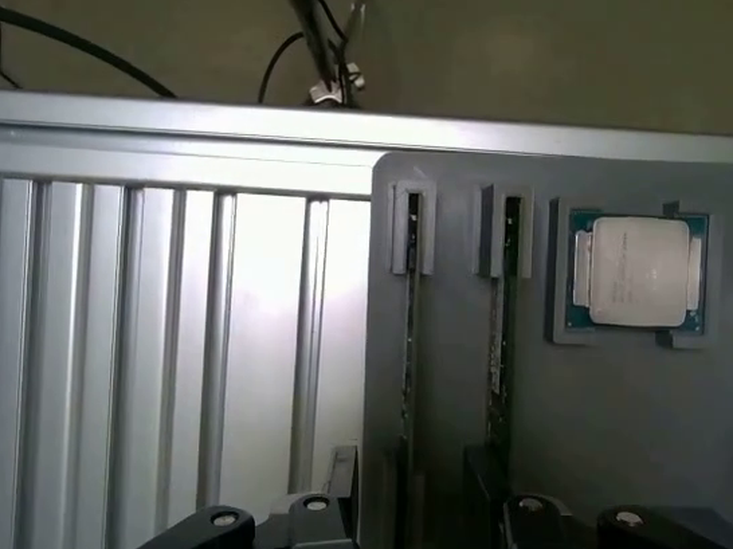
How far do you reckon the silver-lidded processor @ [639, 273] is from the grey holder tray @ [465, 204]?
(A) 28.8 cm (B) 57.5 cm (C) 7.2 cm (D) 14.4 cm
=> C
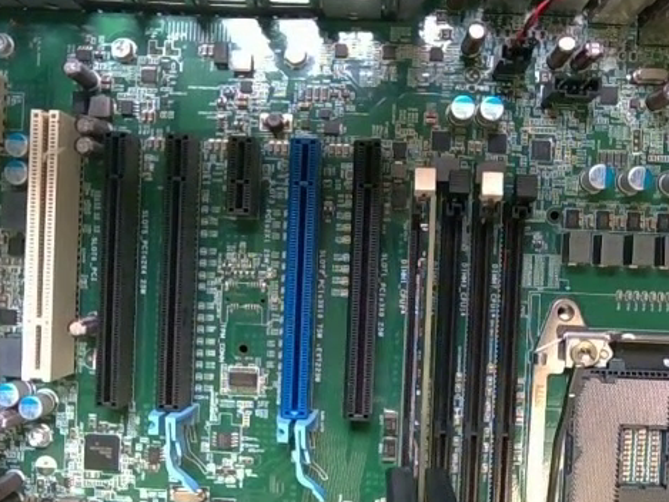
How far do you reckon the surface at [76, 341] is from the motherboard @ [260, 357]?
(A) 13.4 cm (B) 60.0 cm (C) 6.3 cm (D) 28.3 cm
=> C
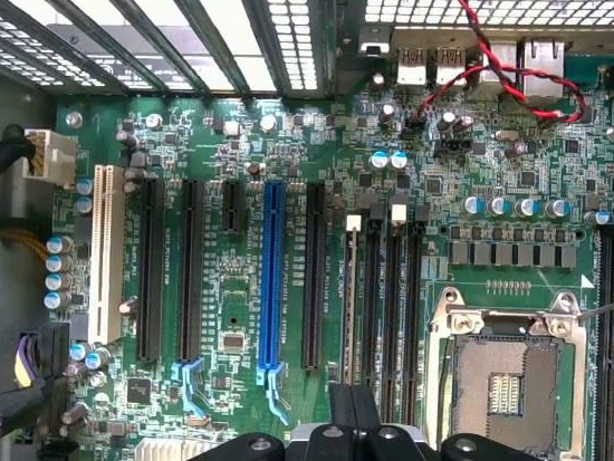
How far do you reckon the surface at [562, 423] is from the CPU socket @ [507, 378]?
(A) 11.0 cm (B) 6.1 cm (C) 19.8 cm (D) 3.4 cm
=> D
